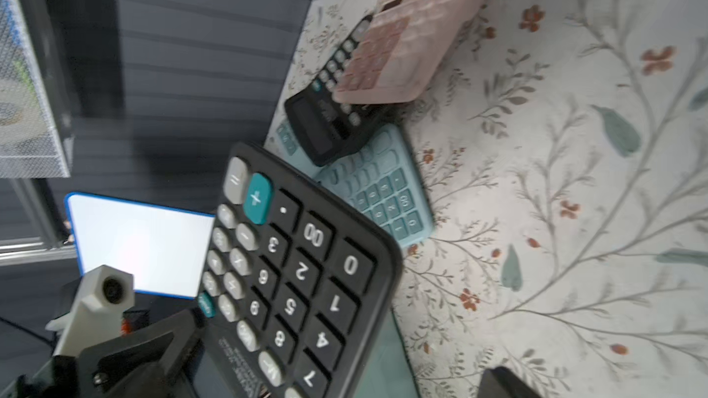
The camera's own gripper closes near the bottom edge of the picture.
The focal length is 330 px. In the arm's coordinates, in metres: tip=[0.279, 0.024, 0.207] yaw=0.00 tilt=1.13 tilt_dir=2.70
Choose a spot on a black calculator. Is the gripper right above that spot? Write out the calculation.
Black calculator: at (301, 274)
Going straight down, the gripper lands at: (647, 280)
Gap right in the image ≈ -0.039 m
Gap up in the image ≈ 0.018 m
Image right, in the arm's axes = (cos(yaw), sin(yaw)) = (cos(0.00), sin(0.00)) = (1.000, 0.000)
Image up, in the arm's axes = (-sin(yaw), cos(yaw)) = (0.000, 1.000)
Move = gap right × image right + gap up × image up = -0.039 × (1.000, 0.000) + 0.018 × (0.000, 1.000) = (-0.039, 0.018) m
Goal = tip + move = (0.279, 0.024) + (-0.039, 0.018) = (0.240, 0.042) m
Distance to move = √((-0.039)² + 0.018²) = 0.043 m
Lined up (within 0.02 m)? 0.043 ≥ 0.02, so no
